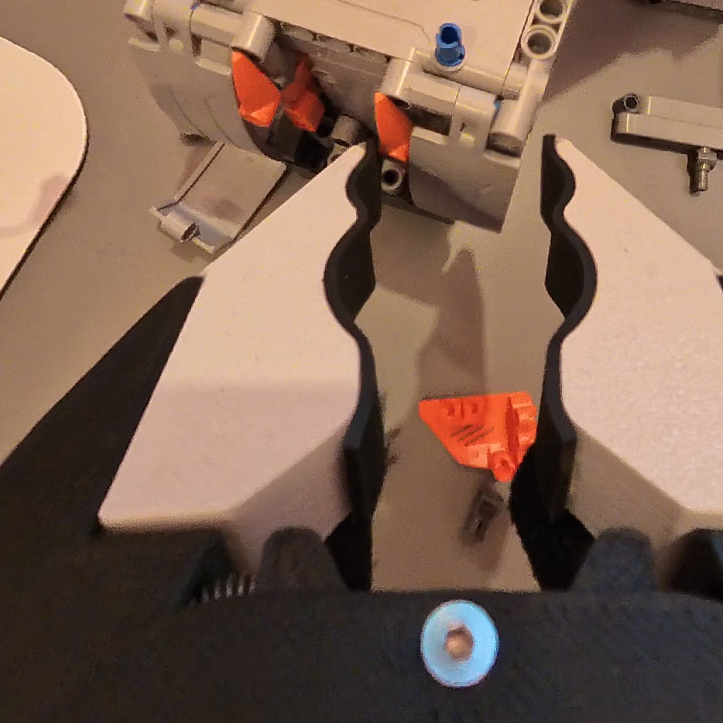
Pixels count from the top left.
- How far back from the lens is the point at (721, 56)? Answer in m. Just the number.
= 0.208
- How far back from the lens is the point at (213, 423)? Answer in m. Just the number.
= 0.078
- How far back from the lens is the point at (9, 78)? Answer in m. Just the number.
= 0.208
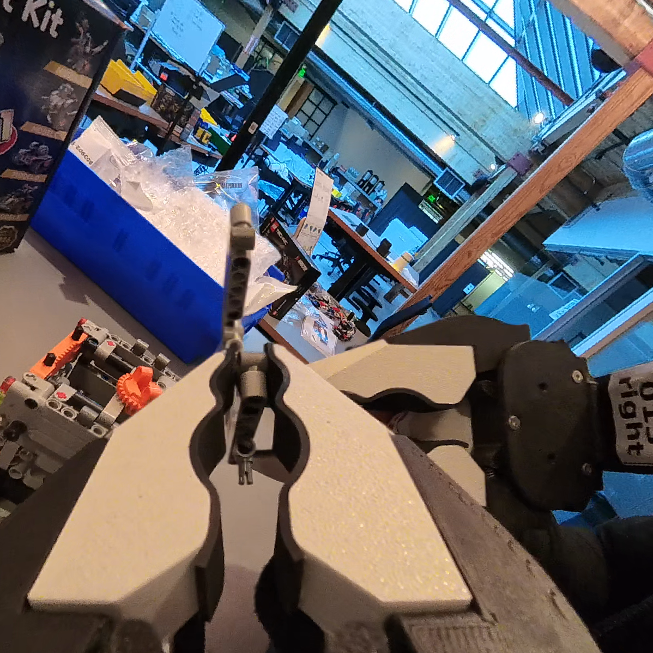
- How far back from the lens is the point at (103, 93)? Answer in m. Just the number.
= 2.266
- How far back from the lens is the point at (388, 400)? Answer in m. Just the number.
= 0.185
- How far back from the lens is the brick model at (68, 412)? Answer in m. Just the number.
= 0.192
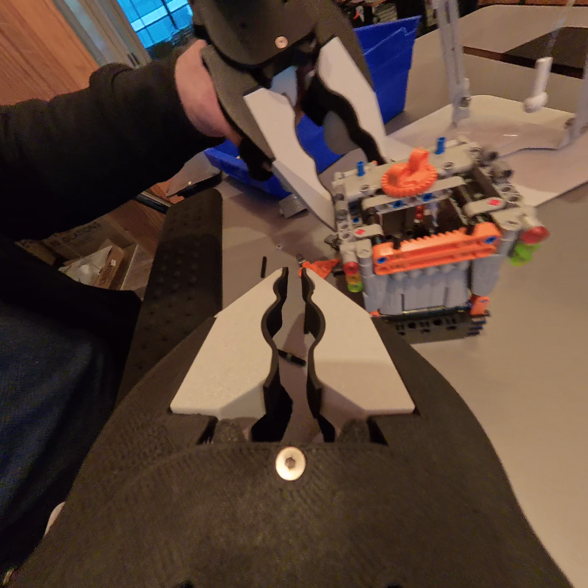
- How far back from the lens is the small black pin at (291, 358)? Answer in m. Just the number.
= 0.206
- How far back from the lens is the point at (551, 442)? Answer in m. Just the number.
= 0.135
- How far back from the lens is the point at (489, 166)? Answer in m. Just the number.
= 0.124
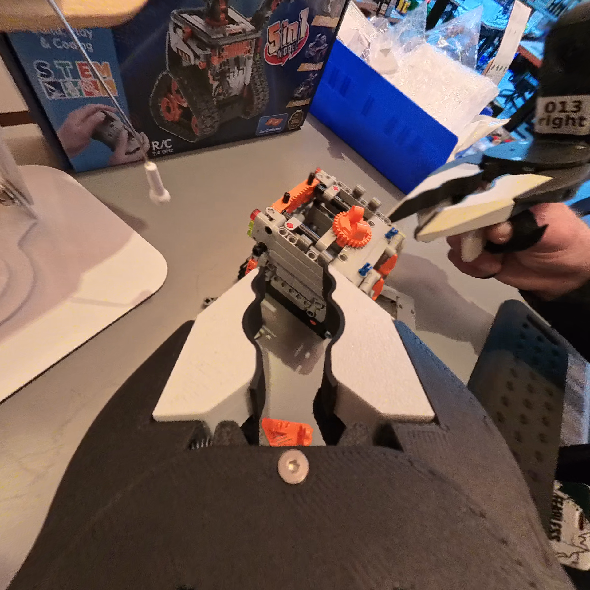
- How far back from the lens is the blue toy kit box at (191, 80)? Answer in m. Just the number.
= 0.235
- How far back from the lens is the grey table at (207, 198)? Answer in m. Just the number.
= 0.276
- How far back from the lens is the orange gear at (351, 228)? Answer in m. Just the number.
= 0.167
